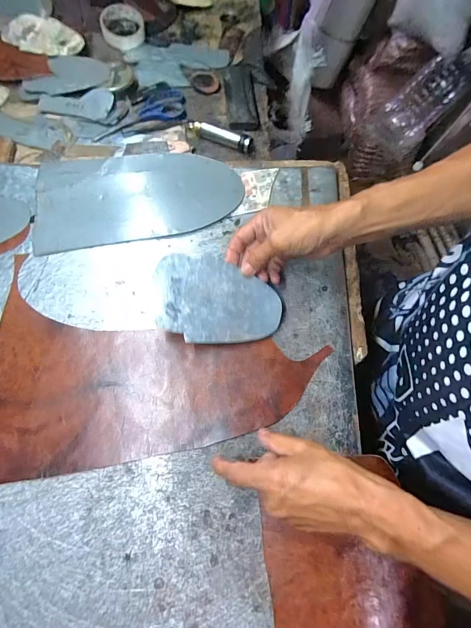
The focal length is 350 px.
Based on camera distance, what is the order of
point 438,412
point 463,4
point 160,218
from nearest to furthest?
point 438,412 → point 160,218 → point 463,4

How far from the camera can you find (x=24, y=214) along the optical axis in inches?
20.08

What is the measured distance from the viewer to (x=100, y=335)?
0.437 meters

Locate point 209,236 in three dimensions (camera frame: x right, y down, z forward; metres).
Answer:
(-0.037, -0.111, 0.497)

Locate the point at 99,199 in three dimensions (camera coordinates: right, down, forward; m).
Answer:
(-0.202, -0.170, 0.517)

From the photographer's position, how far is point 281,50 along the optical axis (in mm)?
947

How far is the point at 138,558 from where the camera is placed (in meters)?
0.353

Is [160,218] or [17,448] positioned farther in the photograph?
[160,218]

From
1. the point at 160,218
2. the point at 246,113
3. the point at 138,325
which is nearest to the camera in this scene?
the point at 138,325

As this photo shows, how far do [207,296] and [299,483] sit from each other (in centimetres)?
22.5

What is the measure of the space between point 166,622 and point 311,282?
0.400 m

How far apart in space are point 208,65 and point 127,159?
321 millimetres

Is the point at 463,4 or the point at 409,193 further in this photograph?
the point at 463,4

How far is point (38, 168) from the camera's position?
1.770 ft

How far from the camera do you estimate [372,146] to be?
152.2cm

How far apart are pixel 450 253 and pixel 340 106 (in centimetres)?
170.6

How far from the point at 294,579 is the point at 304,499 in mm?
123

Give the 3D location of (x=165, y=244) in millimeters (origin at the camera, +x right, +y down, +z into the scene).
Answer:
(-99, -98, 493)

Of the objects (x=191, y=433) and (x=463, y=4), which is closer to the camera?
(x=191, y=433)

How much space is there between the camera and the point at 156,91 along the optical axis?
633 mm

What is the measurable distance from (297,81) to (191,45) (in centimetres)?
34.1

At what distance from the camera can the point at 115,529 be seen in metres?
0.362

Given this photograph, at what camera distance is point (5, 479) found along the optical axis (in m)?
0.376
